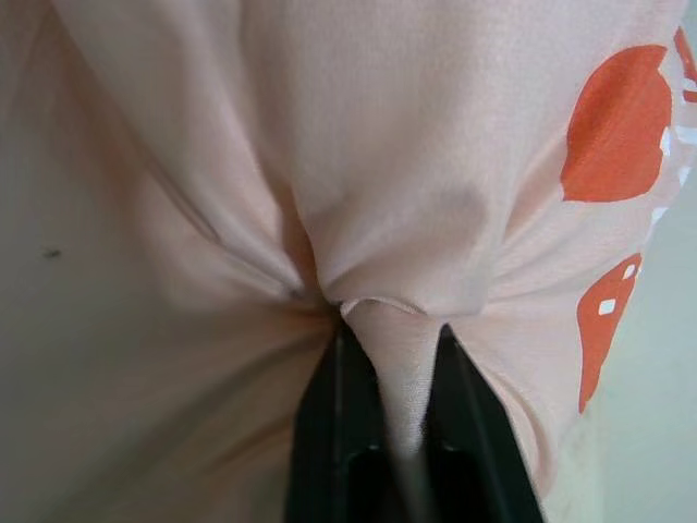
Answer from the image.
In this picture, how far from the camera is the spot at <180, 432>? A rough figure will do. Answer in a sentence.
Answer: The distance from the camera to the spot at <180, 432> is 91 millimeters.
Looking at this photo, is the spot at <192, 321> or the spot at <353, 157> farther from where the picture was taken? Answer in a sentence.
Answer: Ranking the spot at <192, 321> and the spot at <353, 157> by depth, the farther comes out as the spot at <192, 321>.
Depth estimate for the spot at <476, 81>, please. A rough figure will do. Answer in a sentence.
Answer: The estimated depth of the spot at <476, 81> from the camera is 62 millimeters.
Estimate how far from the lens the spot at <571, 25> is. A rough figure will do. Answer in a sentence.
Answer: The distance between the lens and the spot at <571, 25> is 73 millimeters.
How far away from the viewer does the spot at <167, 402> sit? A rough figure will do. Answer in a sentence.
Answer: Relative to the camera, the spot at <167, 402> sits at a depth of 91 millimeters.
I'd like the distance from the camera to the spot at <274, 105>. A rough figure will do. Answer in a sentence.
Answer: Along the camera's viewing axis, the spot at <274, 105> is 65 millimeters out.
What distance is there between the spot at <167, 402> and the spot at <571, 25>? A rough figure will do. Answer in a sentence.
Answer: distance from the spot at <167, 402> to the spot at <571, 25> is roughly 103 millimeters
